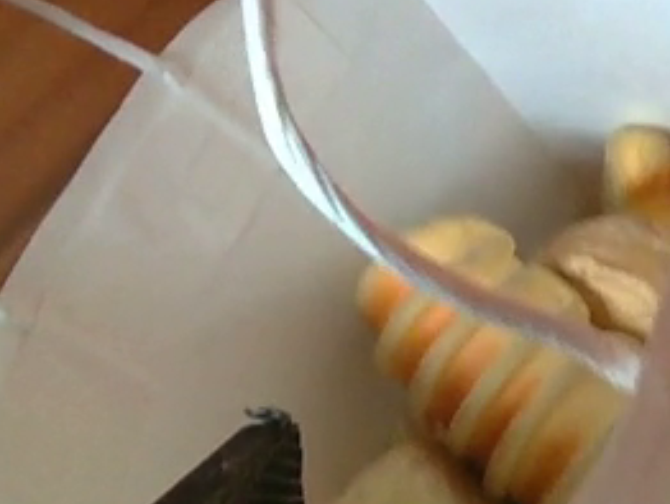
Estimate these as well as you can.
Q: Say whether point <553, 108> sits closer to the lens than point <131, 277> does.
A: No.
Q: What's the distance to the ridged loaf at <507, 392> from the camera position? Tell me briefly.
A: About 27 centimetres from the camera.
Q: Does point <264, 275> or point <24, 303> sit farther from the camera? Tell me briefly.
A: Point <264, 275>, it's more distant.
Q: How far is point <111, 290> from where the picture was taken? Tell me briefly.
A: The camera is 27 centimetres from point <111, 290>.
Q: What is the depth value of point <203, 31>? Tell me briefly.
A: It's roughly 27 centimetres from the lens.
